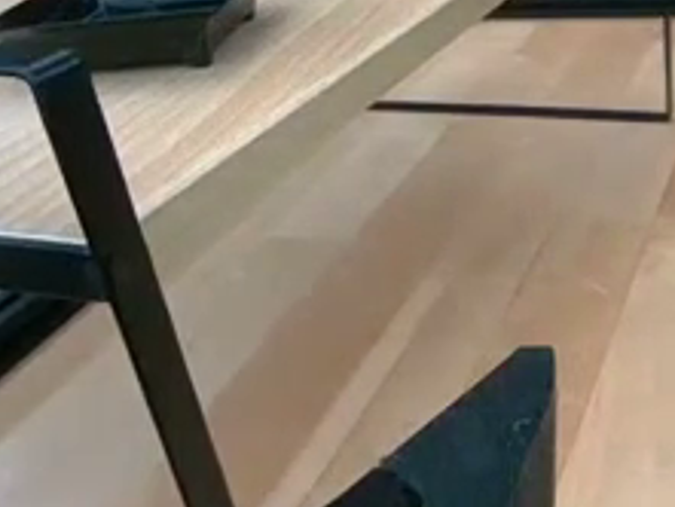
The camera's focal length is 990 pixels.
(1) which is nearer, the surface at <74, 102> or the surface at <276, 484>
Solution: the surface at <74, 102>
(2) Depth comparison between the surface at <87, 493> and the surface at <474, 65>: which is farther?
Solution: the surface at <474, 65>
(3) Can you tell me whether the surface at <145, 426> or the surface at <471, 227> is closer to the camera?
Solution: the surface at <145, 426>
